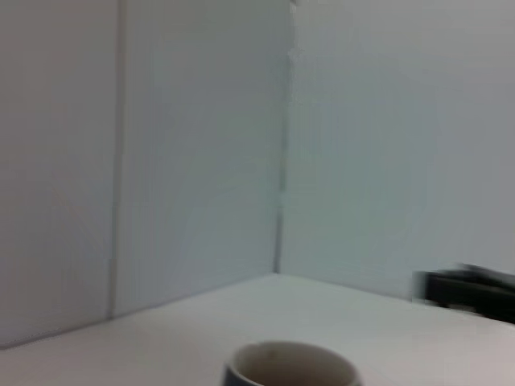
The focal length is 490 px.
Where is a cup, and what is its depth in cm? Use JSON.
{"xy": [269, 363], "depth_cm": 32.6}
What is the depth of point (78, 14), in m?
0.524
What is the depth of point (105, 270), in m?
0.593
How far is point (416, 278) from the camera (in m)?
0.802
